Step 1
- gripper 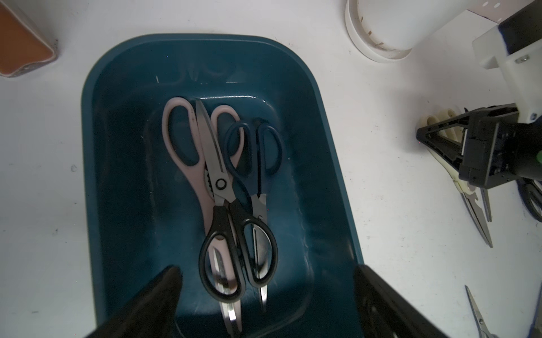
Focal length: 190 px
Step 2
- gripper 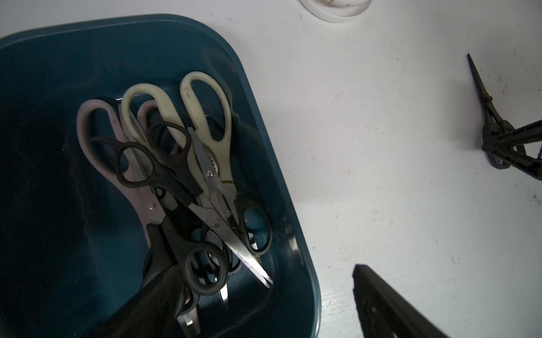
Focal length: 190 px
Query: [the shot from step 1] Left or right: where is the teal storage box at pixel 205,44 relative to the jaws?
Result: left
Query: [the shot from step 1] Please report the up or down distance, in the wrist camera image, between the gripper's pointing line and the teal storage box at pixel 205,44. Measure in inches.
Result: 3.9 in up
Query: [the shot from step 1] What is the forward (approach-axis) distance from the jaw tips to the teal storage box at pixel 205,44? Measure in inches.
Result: about 4.2 in
